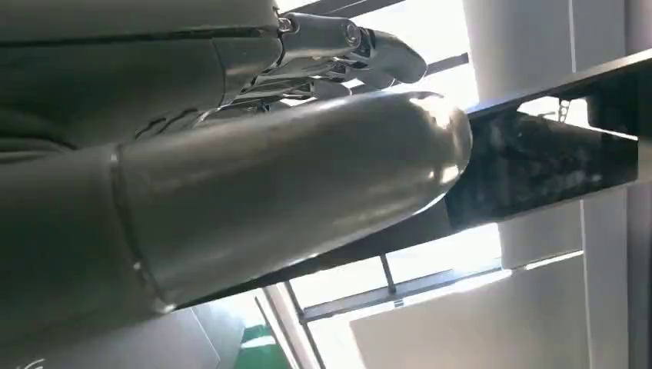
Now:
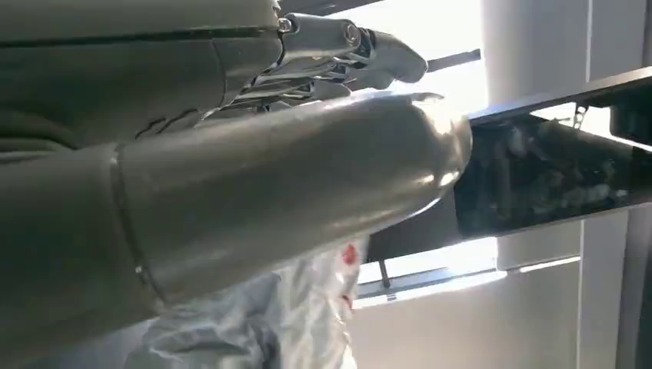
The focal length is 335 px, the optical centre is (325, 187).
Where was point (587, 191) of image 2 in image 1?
[565, 178]
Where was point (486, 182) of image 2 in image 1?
[471, 175]
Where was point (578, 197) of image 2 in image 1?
[557, 184]
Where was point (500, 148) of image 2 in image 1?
[481, 143]
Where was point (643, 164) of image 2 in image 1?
[611, 149]
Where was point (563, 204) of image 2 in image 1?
[544, 192]
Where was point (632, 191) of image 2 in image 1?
[605, 175]
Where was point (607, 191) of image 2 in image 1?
[583, 177]
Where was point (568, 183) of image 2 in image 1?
[546, 172]
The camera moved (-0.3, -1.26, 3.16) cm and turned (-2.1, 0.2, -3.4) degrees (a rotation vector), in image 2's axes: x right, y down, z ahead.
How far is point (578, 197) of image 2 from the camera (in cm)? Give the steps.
Same point in image 1: (557, 184)
Lens distortion: small
Corrected for the turn = (557, 184) rotated by (2.1, -0.2, 3.4) degrees = (555, 185)
Disparity in x = 555 - 578 = -23 px
Pixels from centre = 555 - 325 = 230 px
Depth = (focal length × move right - pixels from centre × move ahead) / disparity = (335 × (-0.3) - 230 × 3.16) / (-23) = (-100.5 - 726.8) / (-23) = -827.3 / (-23) = 36.0 cm
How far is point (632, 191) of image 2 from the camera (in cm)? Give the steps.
Same point in image 1: (605, 175)
Lens distortion: small
Corrected for the turn = (605, 175) rotated by (2.1, -0.2, 3.4) degrees = (604, 179)
Disparity in x = 604 - 632 = -28 px
Pixels from centre = 604 - 325 = 279 px
Depth = (focal length × move right - pixels from centre × move ahead) / disparity = (335 × (-0.3) - 279 × 3.16) / (-28) = (-100.5 - 881.64) / (-28) = -982.14 / (-28) = 35.1 cm
